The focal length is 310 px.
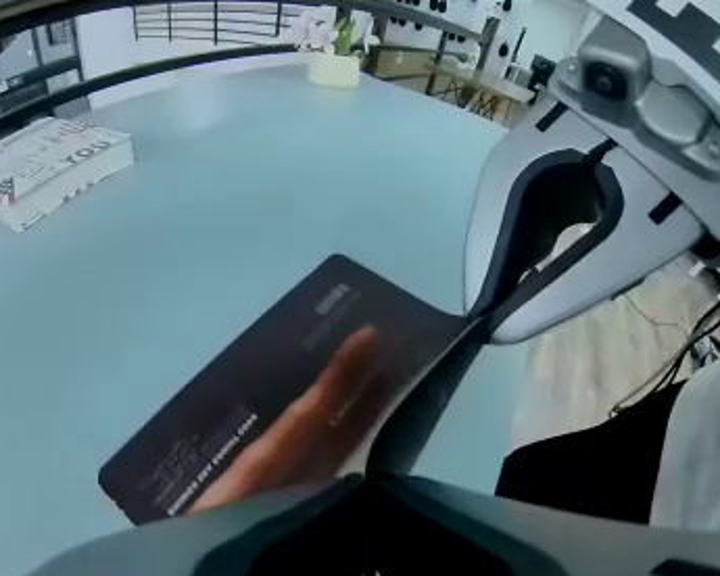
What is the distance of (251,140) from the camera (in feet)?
1.306

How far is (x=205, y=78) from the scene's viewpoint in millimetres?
629

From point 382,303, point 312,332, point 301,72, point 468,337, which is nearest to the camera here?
point 468,337

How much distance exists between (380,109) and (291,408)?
0.622m

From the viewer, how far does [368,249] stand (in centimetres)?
27.6

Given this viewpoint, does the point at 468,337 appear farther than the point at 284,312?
No

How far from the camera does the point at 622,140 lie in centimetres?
9.7

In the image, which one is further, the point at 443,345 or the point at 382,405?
the point at 443,345

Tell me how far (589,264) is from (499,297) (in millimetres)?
39

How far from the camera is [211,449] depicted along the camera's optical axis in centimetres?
14.1

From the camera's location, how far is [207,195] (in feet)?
0.967

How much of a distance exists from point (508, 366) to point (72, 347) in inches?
11.98

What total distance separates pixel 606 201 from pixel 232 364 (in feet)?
0.672

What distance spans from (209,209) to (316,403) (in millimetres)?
213

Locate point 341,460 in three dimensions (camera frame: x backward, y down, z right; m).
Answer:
(-0.151, 0.091, -0.010)

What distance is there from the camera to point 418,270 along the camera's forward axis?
27.0cm

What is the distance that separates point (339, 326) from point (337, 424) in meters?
0.069

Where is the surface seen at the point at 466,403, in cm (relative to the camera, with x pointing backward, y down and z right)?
(-18.7, 7.4, 6.9)

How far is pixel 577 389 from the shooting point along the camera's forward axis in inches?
44.74

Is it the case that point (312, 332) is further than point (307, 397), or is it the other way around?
point (312, 332)

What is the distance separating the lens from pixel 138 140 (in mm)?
366

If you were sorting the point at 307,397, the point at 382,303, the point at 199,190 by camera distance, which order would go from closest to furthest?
the point at 307,397 < the point at 382,303 < the point at 199,190

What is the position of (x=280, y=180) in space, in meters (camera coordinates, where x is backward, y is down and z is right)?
(-0.335, -0.119, -0.087)
